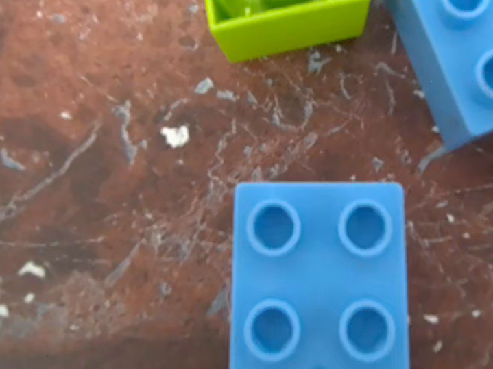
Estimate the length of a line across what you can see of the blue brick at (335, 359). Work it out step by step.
Physical size: about 3.1 cm
Opposite edges: (230, 359), (409, 359)
Size in pixels = 409 - 230 = 179 px
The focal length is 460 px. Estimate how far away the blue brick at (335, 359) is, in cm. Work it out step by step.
Depth = focal length * physical size / size in pixels = 460 * 3.1 / 179 = 8.0 cm
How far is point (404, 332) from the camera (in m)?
0.081
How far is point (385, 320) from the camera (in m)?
0.081
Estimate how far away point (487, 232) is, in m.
0.104
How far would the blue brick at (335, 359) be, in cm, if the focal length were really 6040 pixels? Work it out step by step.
Depth = focal length * physical size / size in pixels = 6040 * 3.1 / 179 = 104.6 cm
